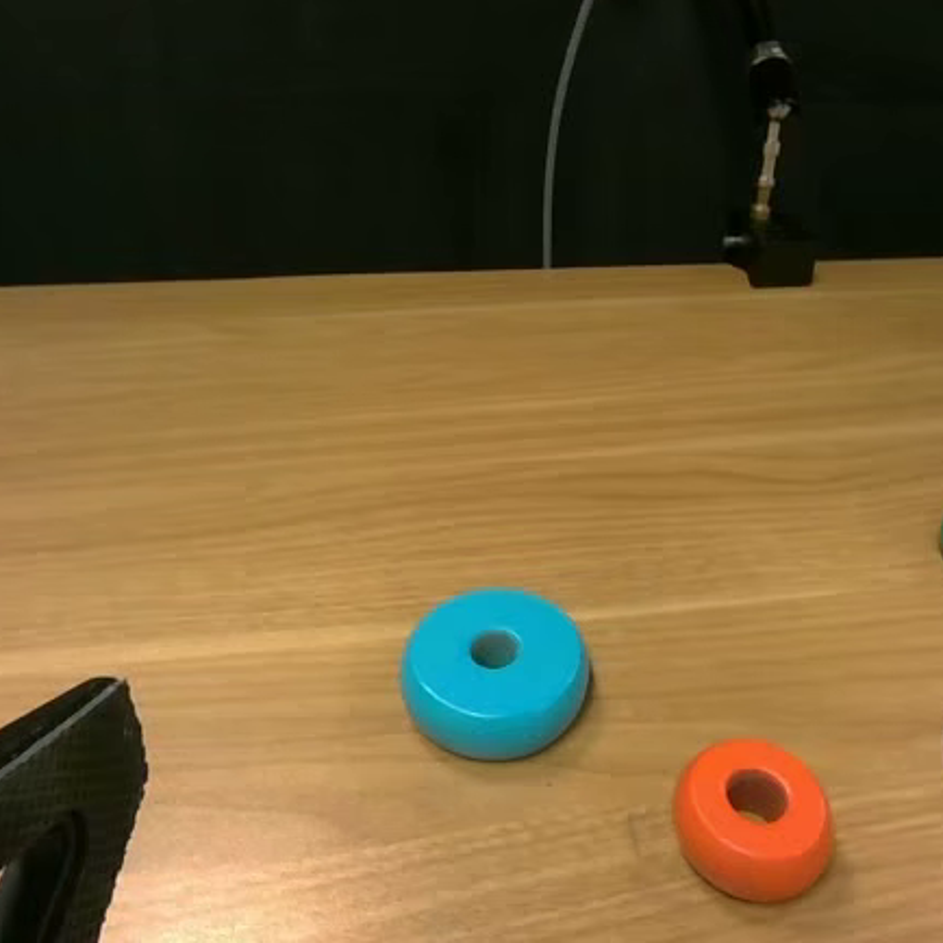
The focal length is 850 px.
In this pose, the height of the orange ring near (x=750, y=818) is 21 mm.
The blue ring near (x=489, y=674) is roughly 59 mm across.
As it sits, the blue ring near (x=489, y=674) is 20 mm tall.
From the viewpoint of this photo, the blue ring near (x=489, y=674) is 266 mm away.
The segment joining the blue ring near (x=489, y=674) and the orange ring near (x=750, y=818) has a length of 86 mm.
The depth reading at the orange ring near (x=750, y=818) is 238 mm.
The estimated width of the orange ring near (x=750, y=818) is 41 mm.
